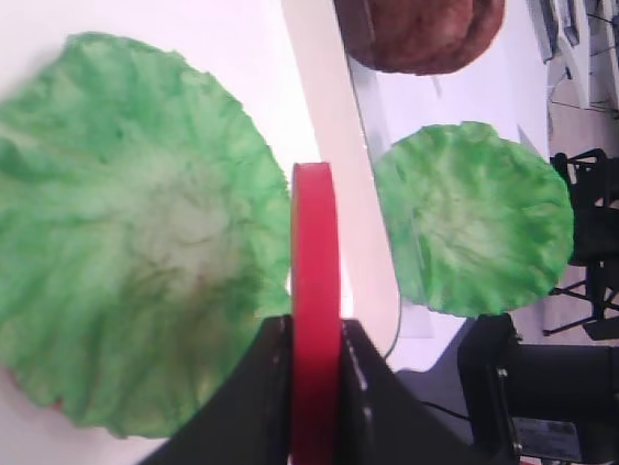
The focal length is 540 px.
Query: Estimate the camera's range to pixel (544, 152). No need to be exact. Use a full sentence.
Result: The camera is separated from pixel (544, 152) by 1.02 m.
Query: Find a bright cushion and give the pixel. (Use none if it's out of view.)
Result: none
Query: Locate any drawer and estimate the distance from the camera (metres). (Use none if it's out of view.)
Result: none
